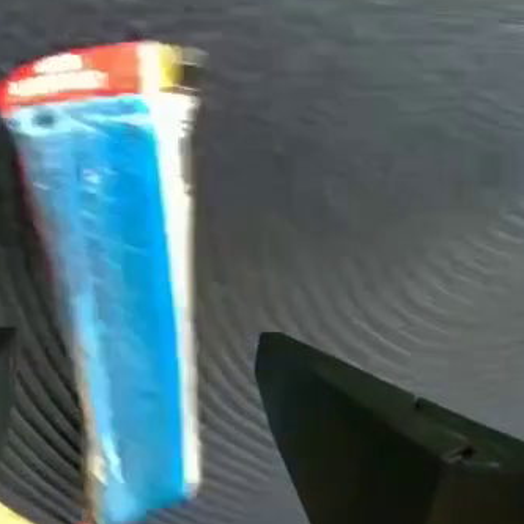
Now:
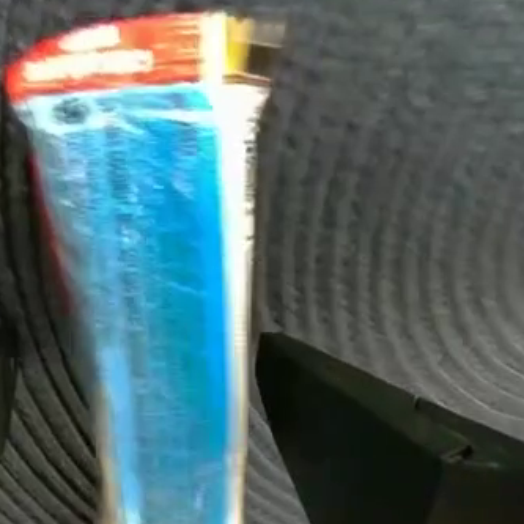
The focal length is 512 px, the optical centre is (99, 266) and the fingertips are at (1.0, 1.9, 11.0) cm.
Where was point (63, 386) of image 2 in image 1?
[49, 342]
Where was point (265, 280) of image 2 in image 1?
[204, 242]
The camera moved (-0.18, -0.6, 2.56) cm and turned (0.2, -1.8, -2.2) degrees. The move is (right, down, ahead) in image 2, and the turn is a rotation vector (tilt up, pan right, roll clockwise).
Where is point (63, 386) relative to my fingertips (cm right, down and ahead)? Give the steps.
Same point in image 1: (49, 342)
Lens distortion: small
Without the rotation = (49, 342) rotated by (-0.2, 1.8, 2.2) degrees = (62, 342)
Shift in y = 342 - 386 = -44 px
Pixels from centre = 342 - 266 = 76 px
Depth = (focal length * move down - pixels from centre * move ahead) / shift = (512 * (-0.6) - 76 * 2.56) / (-44) = (-307.2 - 194.56) / (-44) = -501.76 / (-44) = 11.4 cm
Right of the camera = (x - centre x) * depth / focal length = (63 - 99) * 11.4 / 512 = -0.8 cm
Down from the camera = (y - centre y) * depth / focal length = (386 - 266) * 11.4 / 512 = 2.7 cm
From the fingertips = (right, down, depth) - fingertips = (-0.8, 2.7, 11.4) - (1.0, 1.9, 11.0) = (-1.8, 0.8, 0.4) cm
Between the fingers? yes
